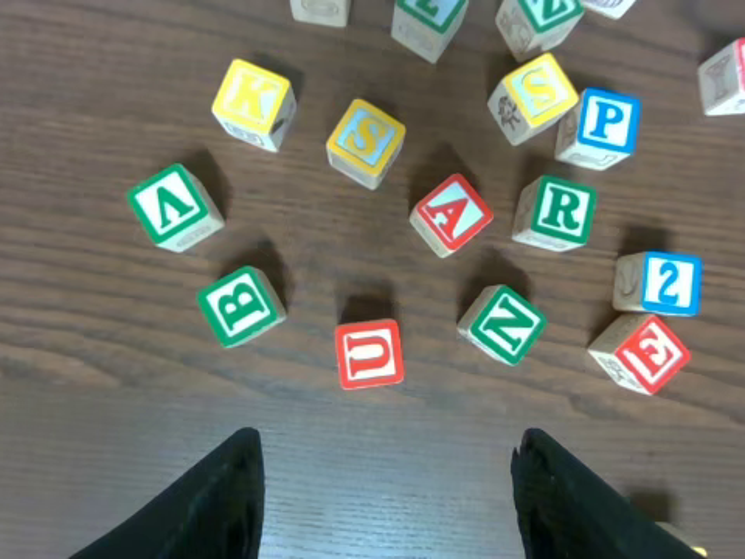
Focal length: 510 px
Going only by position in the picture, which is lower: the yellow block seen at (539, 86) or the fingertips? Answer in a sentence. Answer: The fingertips are lower in the picture.
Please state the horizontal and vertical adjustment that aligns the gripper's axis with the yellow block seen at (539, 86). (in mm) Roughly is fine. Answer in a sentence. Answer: It's 78 millimeters to the right and 49 millimeters up in the gripper's frame.
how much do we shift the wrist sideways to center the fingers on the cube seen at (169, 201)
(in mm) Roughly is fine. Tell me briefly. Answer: About 102 millimeters to the left, I think.
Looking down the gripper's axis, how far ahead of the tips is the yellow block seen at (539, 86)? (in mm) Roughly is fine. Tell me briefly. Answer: The yellow block seen at (539, 86) is 201 millimeters ahead.
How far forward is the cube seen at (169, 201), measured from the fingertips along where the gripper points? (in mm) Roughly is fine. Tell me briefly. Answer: About 161 millimeters.
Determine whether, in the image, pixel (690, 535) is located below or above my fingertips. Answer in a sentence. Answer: Pixel (690, 535) appears below the fingertips in the image.
